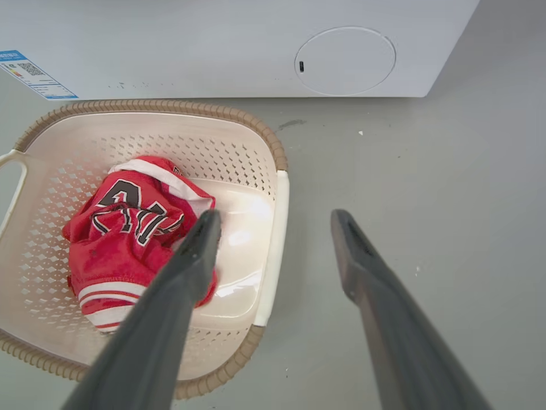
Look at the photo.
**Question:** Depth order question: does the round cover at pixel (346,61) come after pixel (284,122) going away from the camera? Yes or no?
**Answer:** no

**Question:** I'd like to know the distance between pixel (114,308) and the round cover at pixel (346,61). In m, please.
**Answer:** Roughly 0.381 m in a straight line.

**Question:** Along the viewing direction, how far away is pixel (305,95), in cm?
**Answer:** Around 40.8 cm.

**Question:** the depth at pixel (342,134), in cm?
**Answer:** 41.0 cm or so.

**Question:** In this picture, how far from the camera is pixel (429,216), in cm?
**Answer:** I'd estimate 36.0 cm.

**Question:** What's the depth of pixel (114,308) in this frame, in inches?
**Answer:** I'd say 11.4 in.

